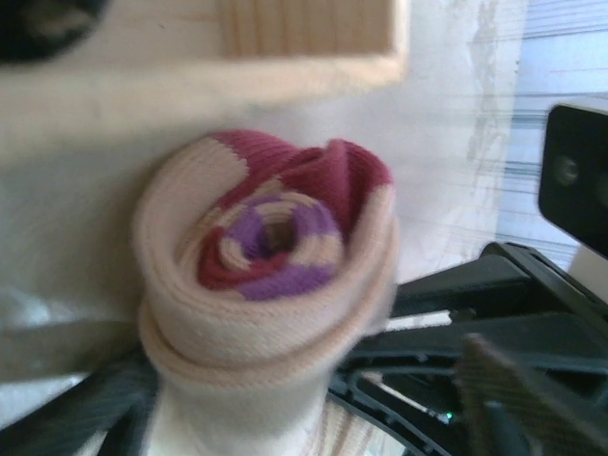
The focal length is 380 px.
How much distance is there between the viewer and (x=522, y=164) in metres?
0.517

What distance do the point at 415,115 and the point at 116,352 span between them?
0.195 meters

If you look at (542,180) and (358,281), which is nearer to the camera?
(358,281)

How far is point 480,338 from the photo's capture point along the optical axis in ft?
0.287

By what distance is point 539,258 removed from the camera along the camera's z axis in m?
0.147

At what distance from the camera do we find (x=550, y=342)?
101 mm

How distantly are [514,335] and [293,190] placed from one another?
0.243ft

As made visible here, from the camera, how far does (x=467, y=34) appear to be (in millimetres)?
275

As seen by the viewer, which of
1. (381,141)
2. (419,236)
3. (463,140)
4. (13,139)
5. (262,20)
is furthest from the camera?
(463,140)

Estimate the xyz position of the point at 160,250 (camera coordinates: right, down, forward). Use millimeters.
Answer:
(-29, 5, 76)

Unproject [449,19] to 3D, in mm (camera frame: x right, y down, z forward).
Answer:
(93, -133, 238)

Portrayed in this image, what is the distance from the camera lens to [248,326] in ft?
0.224

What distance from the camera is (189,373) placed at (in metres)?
0.073

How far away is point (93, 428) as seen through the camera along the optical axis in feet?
0.221

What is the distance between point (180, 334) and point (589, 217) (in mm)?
120

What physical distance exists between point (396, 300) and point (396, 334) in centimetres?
1.4

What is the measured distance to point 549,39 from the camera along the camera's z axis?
45.9 cm

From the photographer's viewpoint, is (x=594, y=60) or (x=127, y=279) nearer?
(x=127, y=279)

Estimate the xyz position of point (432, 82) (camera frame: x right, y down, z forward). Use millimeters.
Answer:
(80, -91, 233)

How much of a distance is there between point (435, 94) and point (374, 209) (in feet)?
0.608

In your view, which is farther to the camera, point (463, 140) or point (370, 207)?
point (463, 140)

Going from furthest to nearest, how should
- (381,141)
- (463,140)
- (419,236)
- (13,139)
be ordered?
(463,140) → (419,236) → (381,141) → (13,139)
